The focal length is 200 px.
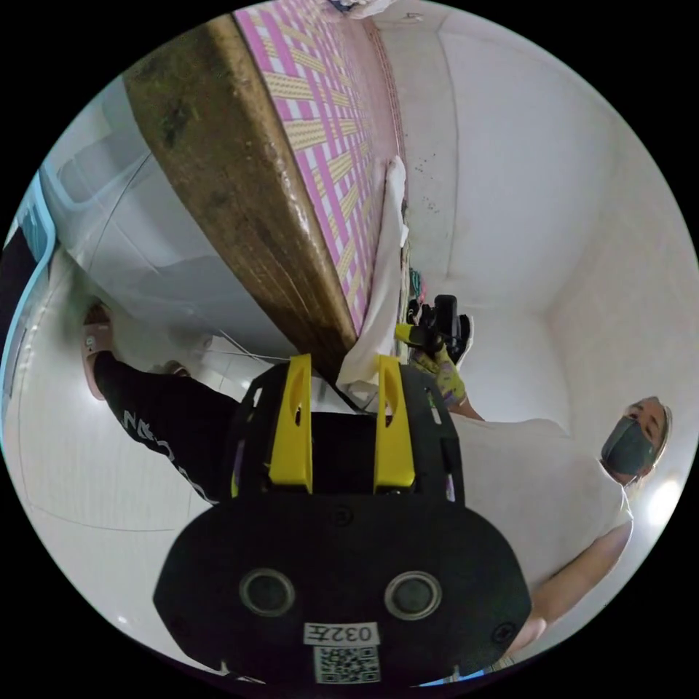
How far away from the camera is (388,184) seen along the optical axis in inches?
13.28

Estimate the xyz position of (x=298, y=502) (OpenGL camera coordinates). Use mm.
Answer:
(-15, -41, -48)

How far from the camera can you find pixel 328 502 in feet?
0.160

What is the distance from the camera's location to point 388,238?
26.0 cm

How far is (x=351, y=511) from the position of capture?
0.047 meters

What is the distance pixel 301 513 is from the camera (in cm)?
4.5

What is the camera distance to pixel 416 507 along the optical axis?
47mm

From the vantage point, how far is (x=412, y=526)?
0.139ft

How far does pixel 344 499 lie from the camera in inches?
1.95

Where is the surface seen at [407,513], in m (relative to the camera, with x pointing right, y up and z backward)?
(0.015, -0.043, -0.046)
